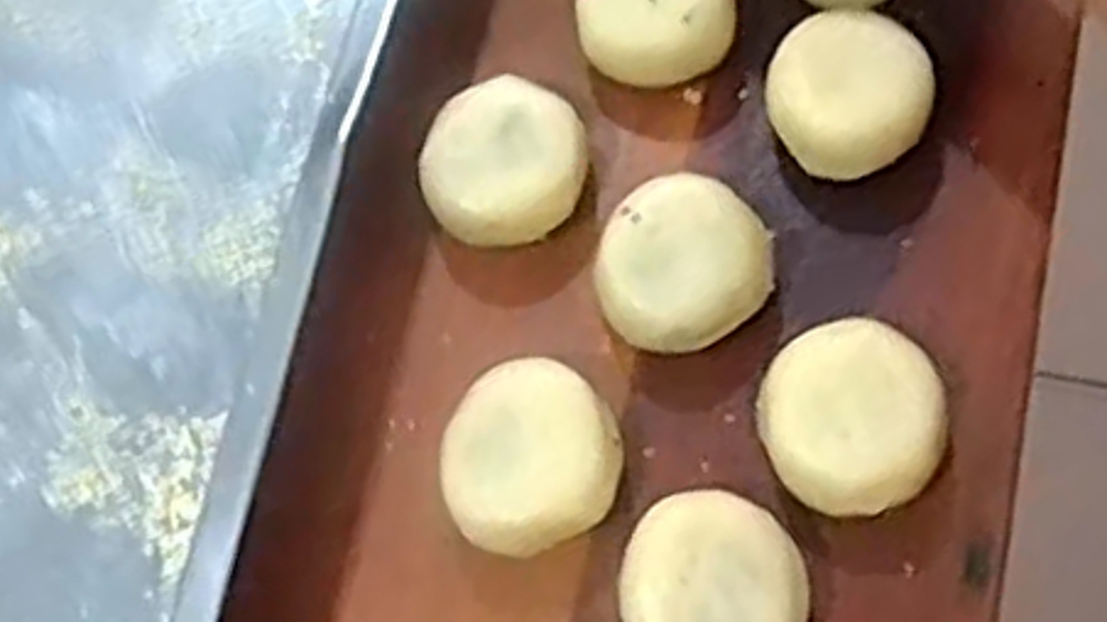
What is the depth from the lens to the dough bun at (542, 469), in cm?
43.4
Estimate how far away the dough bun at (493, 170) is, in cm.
46.8
